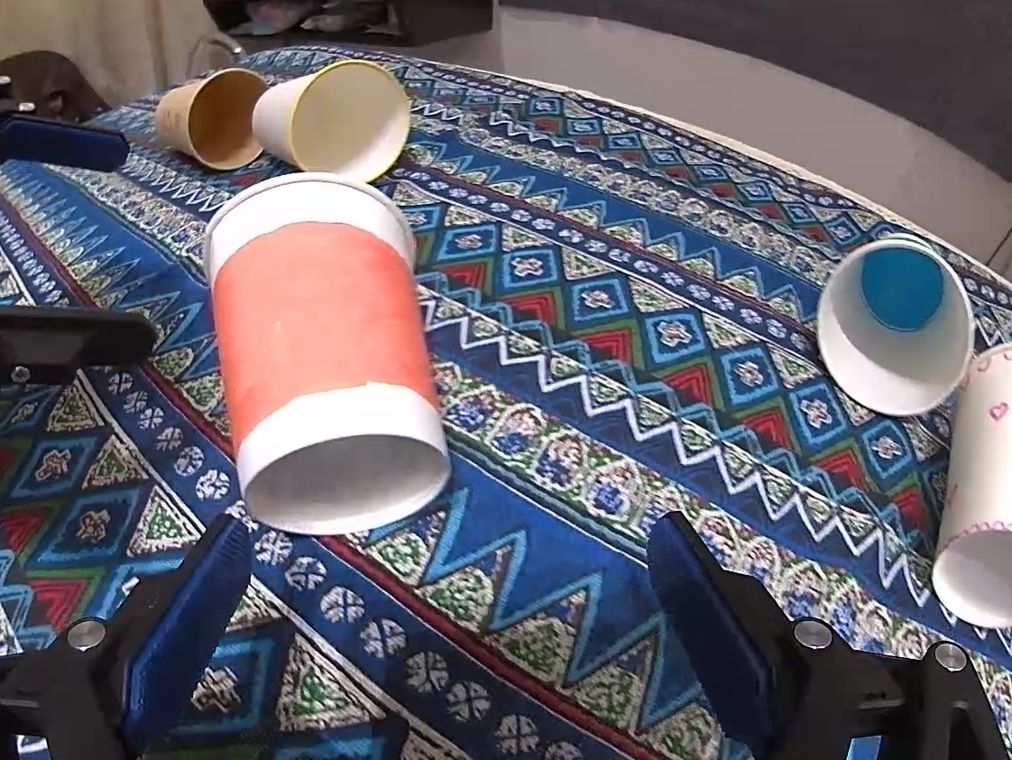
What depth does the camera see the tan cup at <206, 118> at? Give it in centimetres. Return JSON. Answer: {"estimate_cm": 32.8}
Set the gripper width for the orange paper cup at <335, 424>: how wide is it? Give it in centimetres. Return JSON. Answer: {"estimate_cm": 5.4}
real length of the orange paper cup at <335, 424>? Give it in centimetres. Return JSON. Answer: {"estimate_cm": 10.8}
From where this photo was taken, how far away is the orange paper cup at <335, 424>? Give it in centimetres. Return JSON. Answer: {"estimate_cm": 11.8}
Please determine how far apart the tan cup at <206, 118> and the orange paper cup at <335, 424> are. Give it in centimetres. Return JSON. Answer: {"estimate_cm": 31.2}
